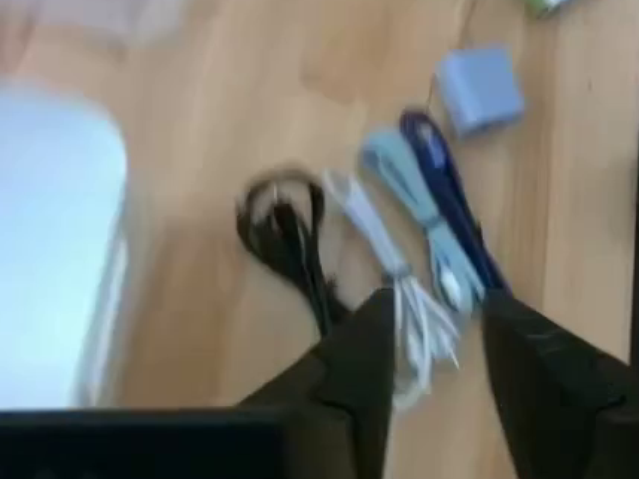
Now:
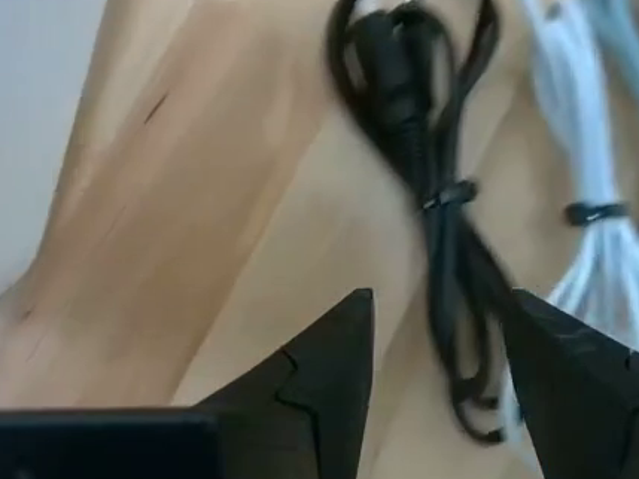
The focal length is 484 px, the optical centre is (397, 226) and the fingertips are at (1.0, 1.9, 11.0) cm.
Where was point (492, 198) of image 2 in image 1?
[345, 286]
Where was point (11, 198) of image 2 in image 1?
[98, 353]
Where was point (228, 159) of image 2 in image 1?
[204, 304]
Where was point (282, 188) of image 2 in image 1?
[235, 312]
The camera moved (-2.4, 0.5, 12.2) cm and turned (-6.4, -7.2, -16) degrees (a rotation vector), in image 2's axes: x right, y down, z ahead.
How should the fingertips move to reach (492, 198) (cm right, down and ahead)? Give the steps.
In image 1: (345, 286)
Lens distortion: small
With the camera's turn undone = (345, 286) rotated by (6.4, 7.2, 16) degrees = (399, 224)
Shift in x = 399 - 492 = -93 px
Pixels from centre = 399 - 397 = 2 px
Depth = (focal length · move right - pixels from centre · move ahead) / shift = (484 · (-2.4) - 2 · 12.2) / (-93) = (-1161.6 - 24.4) / (-93) = -1186 / (-93) = 12.8 cm
Right of the camera = (x - centre x) · depth / focal length = (492 - 397) · 12.8 / 484 = 2.5 cm
Down from the camera = (y - centre y) · depth / focal length = (198 - 226) · 12.8 / 484 = -0.7 cm
From the fingertips = (right, down, depth) - fingertips = (2.5, -0.7, 12.8) - (1.0, 1.9, 11.0) = (1.5, -2.6, 1.8) cm
Between the fingers? no
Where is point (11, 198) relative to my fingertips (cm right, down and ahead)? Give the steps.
In image 1: (98, 353)
Lens distortion: small
With the camera's turn undone = (98, 353) rotated by (6.4, 7.2, 16) degrees = (165, 219)
Shift in x = 165 - 11 = 154 px
Pixels from centre = 165 - 397 = -232 px
Depth = (focal length · move right - pixels from centre · move ahead) / shift = (484 · (-2.4) - (-232) · 12.2) / 154 = (-1161.6 - (-2830.4)) / 154 = 1668.8 / 154 = 10.8 cm
Right of the camera = (x - centre x) · depth / focal length = (11 - 397) · 10.8 / 484 = -8.6 cm
Down from the camera = (y - centre y) · depth / focal length = (198 - 226) · 10.8 / 484 = -0.6 cm
From the fingertips = (right, down, depth) - fingertips = (-8.6, -0.6, 10.8) - (1.0, 1.9, 11.0) = (-9.6, -2.5, -0.2) cm
Between the fingers? no
